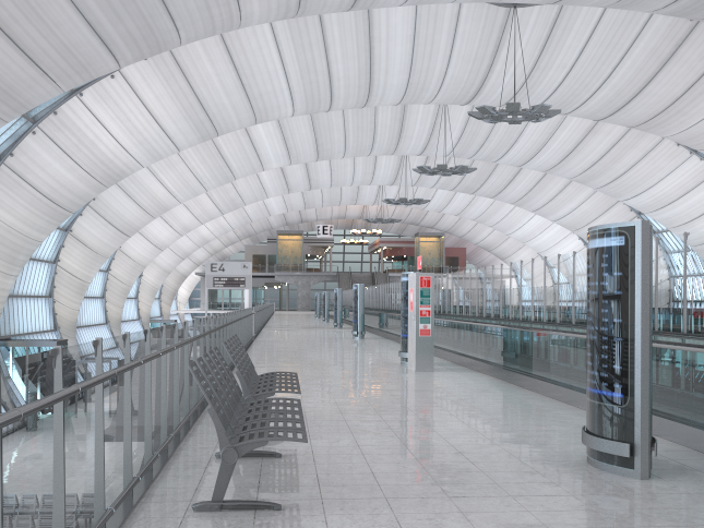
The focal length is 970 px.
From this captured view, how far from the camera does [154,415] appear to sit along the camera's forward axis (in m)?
7.81

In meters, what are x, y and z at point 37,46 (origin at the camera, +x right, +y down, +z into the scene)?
(-9.01, -6.24, 28.33)

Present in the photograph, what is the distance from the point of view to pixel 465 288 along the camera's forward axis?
27.7m

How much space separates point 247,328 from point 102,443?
22300mm

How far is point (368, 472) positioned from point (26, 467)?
364 centimetres

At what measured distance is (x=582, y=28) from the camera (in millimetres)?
43839

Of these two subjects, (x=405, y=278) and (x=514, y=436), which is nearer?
(x=514, y=436)

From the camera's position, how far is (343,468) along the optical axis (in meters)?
7.37

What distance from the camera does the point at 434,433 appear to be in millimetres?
9329

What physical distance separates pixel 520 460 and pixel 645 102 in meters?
44.1

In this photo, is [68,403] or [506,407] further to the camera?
[506,407]

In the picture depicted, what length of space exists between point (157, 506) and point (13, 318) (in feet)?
171

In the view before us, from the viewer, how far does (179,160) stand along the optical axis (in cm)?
6261

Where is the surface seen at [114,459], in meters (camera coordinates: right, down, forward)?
(-1.45, 1.20, 5.94)

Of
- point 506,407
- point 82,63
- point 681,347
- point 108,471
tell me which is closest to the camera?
point 108,471

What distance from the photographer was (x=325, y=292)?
58515mm

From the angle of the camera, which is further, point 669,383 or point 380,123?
point 380,123

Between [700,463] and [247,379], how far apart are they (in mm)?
4146

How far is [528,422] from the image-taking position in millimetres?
10191

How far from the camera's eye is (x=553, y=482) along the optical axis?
680cm

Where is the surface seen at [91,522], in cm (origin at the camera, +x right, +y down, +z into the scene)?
(-140, 139, 524)

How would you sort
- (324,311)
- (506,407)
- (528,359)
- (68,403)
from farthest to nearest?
(324,311), (528,359), (506,407), (68,403)

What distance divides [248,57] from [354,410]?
34.6m
